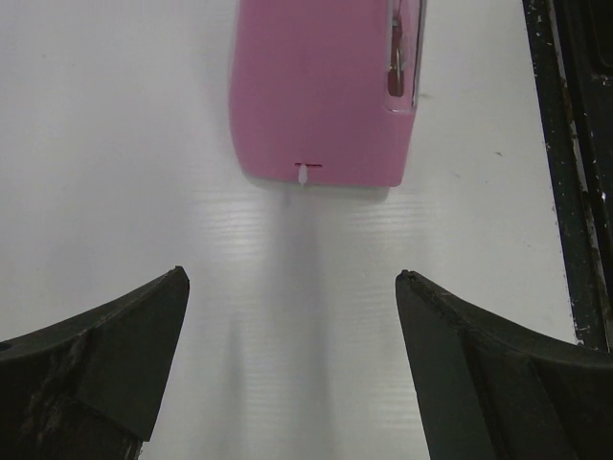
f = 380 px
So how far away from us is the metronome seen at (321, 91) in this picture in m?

0.186

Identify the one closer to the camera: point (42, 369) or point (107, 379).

point (42, 369)

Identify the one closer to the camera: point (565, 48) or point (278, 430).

point (278, 430)

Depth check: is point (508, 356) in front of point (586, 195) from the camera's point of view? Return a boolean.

true

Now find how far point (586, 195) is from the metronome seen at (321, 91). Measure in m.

0.216

